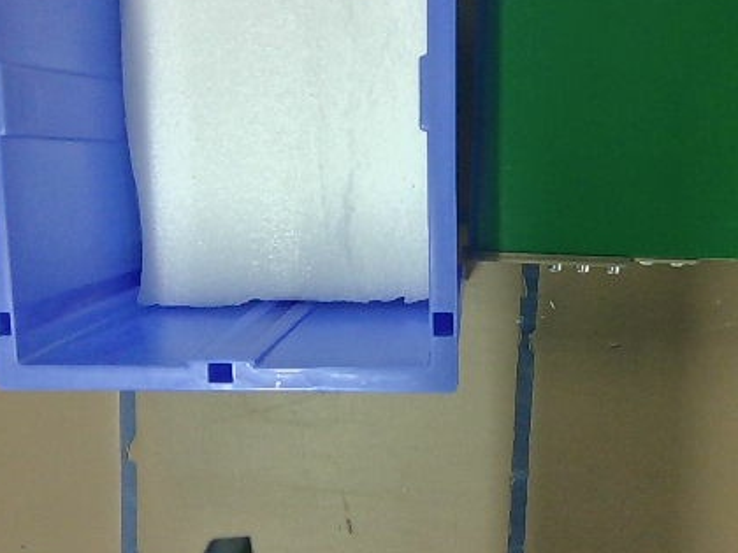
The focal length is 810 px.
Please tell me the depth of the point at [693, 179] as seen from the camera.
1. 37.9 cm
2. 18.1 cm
1
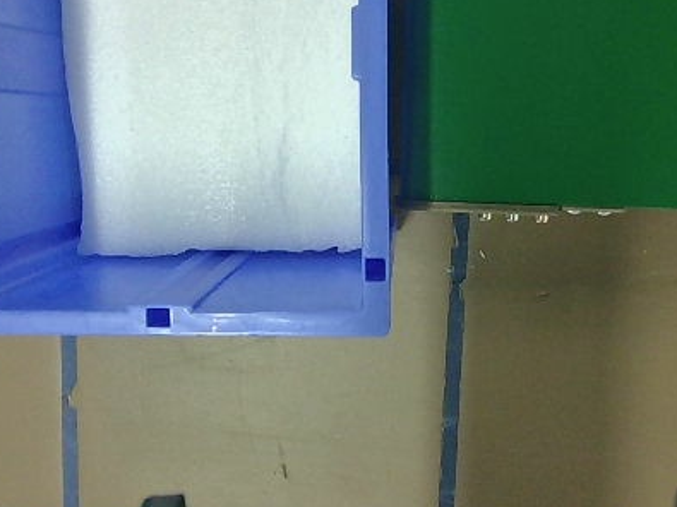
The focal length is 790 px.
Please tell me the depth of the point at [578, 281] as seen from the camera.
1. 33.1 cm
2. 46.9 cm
2
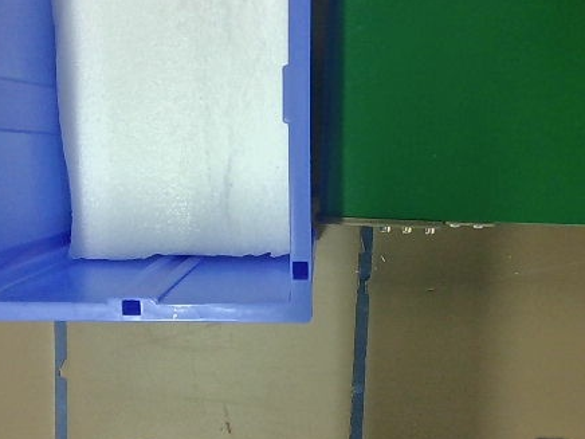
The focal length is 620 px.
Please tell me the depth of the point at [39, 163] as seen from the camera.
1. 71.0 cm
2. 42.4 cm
2
